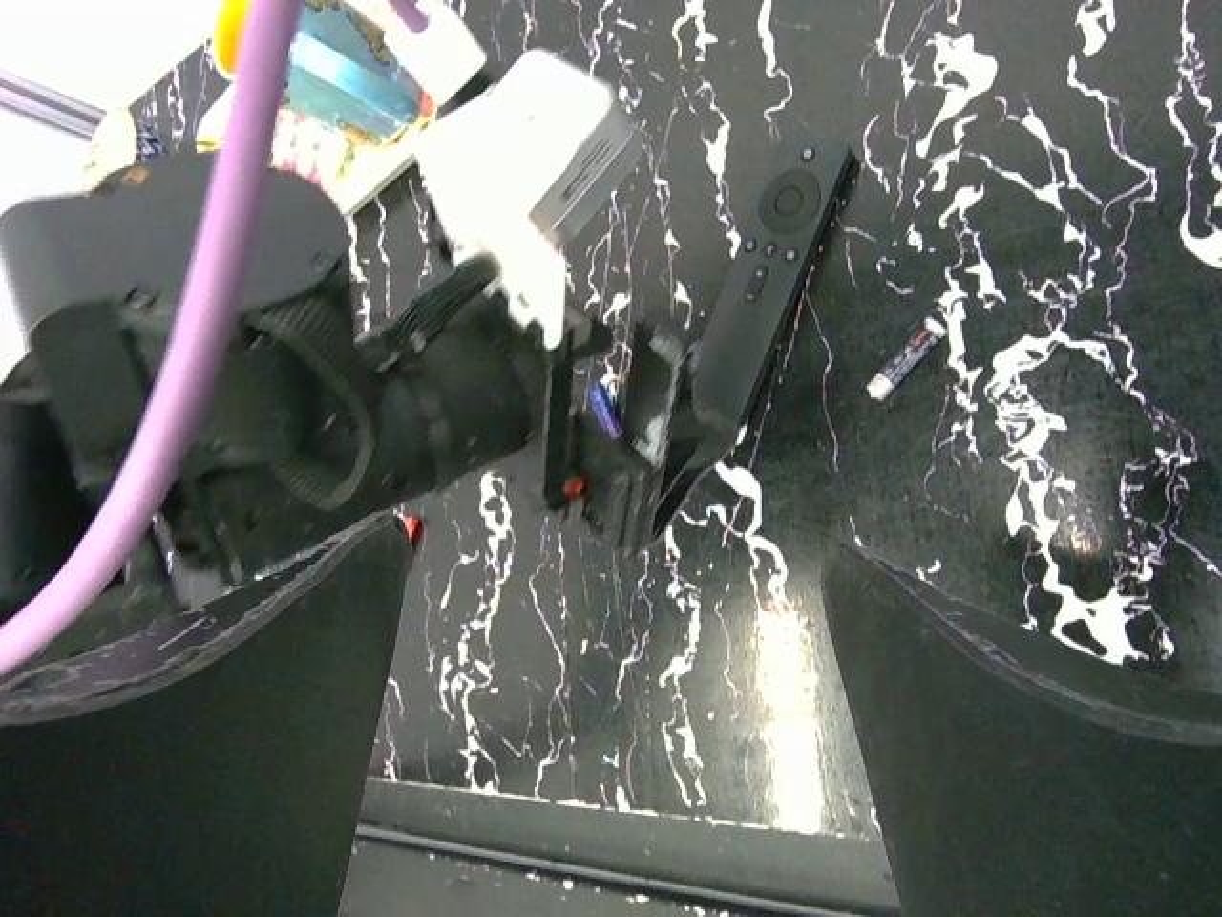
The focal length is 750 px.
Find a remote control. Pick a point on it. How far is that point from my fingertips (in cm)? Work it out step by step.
Where the fingertips would meet: at (609, 564), depth ≈ 14.9 cm
Remote control: at (783, 230), depth ≈ 37.5 cm
Forward = object depth − fingertip depth = 37.5 − 14.9 = 22.6 cm
Right of the fingertips ≈ 8.5 cm
Down from the fingertips ≈ -13.8 cm
Straight-line distance = √(forward² + right² + down²) = √(22.6² + 8.5² + (-13.8)²) = 27.8 cm
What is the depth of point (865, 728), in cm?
12.5
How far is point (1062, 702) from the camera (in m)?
0.071
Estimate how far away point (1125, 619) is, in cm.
29.4
